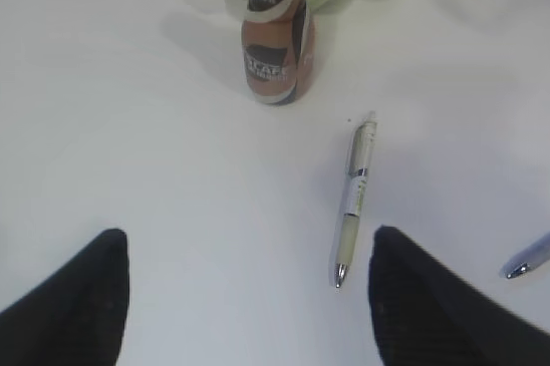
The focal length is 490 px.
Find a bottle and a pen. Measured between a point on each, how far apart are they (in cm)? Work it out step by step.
Bottle: pixel (277, 31), depth: about 34.5 cm
Pen: pixel (364, 134), depth: about 40.5 cm
Gap across the image: about 10.5 cm
Depth gap = 40.5 - 34.5 = 6.0 cm
Straight-line distance = sqrt(gap across the image^2 + depth gap^2) = sqrt(10.5^2 + 6.0^2) = 12.1 cm
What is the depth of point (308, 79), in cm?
42.3
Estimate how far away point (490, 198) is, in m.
0.384
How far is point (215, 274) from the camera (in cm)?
37.4
